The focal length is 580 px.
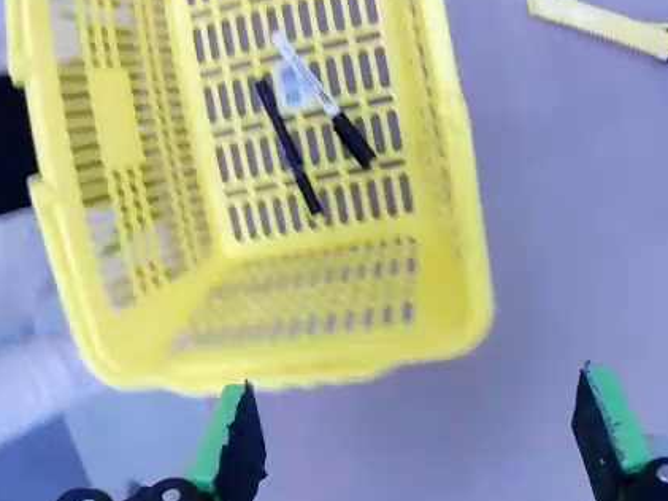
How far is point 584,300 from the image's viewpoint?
1.550 ft

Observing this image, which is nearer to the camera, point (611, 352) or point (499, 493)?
point (611, 352)

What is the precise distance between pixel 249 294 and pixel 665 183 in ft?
1.175

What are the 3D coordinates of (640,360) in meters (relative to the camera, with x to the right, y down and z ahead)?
(0.283, 0.108, 0.477)

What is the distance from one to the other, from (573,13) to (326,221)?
0.888 ft

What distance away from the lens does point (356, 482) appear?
0.561 metres

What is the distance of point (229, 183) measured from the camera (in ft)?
1.625

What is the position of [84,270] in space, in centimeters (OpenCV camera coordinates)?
(-16.0, 1.4, 34.6)

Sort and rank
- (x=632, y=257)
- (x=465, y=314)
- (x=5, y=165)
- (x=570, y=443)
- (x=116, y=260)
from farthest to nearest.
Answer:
(x=570, y=443) → (x=632, y=257) → (x=5, y=165) → (x=116, y=260) → (x=465, y=314)

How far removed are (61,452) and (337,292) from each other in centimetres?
184.5

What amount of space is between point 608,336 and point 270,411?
0.330 m

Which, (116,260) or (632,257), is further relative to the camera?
(632,257)

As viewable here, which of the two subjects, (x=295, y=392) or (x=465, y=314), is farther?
(x=295, y=392)

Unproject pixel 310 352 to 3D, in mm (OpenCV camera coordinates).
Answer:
(-14, 60, 332)

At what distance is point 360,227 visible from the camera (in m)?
0.483

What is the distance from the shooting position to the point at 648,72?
1.355ft

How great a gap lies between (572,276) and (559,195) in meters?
0.073

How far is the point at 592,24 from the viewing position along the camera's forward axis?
15.86 inches

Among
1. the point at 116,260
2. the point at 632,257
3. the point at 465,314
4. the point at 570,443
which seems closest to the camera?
the point at 465,314

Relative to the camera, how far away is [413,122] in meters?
0.454

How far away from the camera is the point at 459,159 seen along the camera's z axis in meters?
0.278

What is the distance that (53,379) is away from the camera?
1.712ft

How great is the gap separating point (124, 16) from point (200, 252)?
20.2 cm
